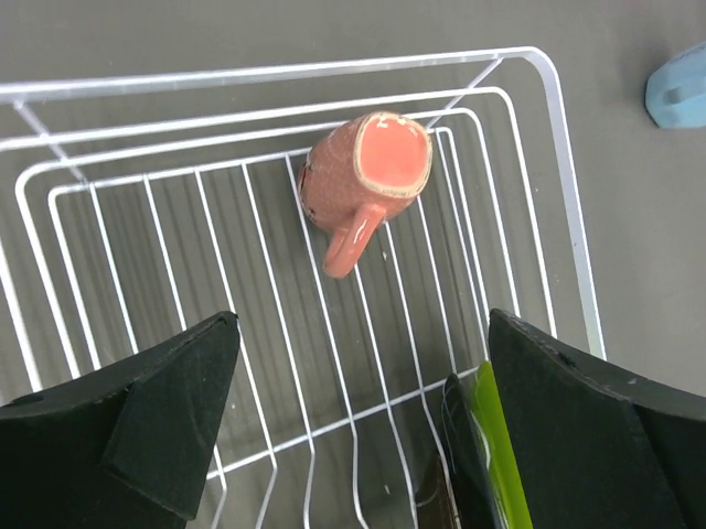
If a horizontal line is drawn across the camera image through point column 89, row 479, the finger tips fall above it.
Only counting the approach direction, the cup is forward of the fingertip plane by 9.4 cm.
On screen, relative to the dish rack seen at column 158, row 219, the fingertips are lower.
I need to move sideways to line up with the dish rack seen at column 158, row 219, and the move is 13.2 cm to the left.
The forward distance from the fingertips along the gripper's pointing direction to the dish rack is 11.9 cm.
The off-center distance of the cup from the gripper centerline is 0.2 cm to the right.
